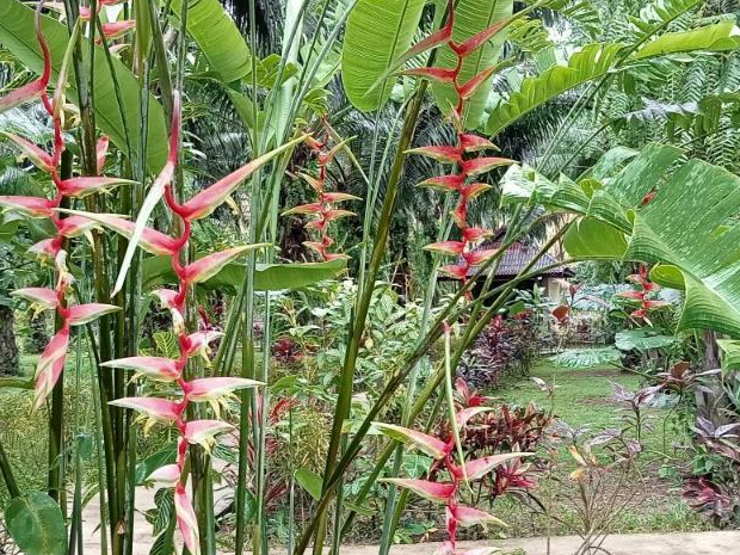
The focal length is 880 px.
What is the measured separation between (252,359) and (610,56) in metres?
1.10

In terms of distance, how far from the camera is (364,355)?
15.4ft

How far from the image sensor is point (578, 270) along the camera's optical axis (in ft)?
23.2

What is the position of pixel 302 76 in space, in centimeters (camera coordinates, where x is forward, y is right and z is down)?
(190, -14, -42)

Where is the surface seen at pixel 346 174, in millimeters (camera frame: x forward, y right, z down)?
(10426, -272, -1191)

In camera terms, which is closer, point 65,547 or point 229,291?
point 65,547

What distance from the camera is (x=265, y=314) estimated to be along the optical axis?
2.04 metres

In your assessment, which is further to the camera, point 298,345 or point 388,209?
point 298,345

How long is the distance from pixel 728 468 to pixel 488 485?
1.53 m

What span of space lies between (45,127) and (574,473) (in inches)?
70.3

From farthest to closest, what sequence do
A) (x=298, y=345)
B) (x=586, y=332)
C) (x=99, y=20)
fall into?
1. (x=586, y=332)
2. (x=298, y=345)
3. (x=99, y=20)

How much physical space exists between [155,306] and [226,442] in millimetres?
399

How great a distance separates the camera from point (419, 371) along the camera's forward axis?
3183 millimetres

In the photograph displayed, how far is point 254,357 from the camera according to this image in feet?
6.79

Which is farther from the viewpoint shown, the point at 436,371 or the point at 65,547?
the point at 436,371

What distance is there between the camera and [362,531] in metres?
4.43

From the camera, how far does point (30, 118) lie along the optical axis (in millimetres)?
1956

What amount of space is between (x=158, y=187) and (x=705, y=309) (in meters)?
0.72

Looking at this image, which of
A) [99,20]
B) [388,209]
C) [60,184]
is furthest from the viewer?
[388,209]

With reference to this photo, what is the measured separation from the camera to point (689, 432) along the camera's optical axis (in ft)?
17.2

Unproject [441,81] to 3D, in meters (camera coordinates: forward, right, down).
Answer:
(1.76, 0.14, -0.38)

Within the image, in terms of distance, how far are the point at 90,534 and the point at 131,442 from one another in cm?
225

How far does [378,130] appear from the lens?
2.27 meters
